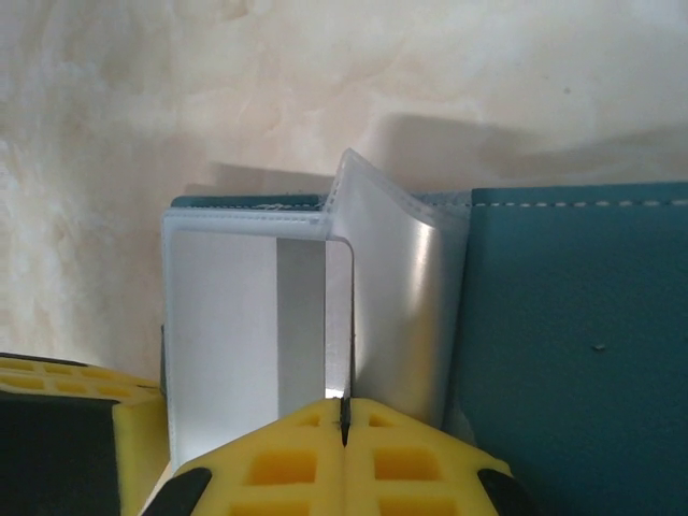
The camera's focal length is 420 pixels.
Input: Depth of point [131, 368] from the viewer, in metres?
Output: It's roughly 0.171m from the lens.
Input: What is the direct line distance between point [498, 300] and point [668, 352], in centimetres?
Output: About 2.6cm, straight-line.
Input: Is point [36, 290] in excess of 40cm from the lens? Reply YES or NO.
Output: NO
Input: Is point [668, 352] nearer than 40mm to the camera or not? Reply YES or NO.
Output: NO
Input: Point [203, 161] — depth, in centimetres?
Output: Somewhere near 13.5cm.
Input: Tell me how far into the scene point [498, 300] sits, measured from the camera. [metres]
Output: It's roughly 0.079m from the lens.
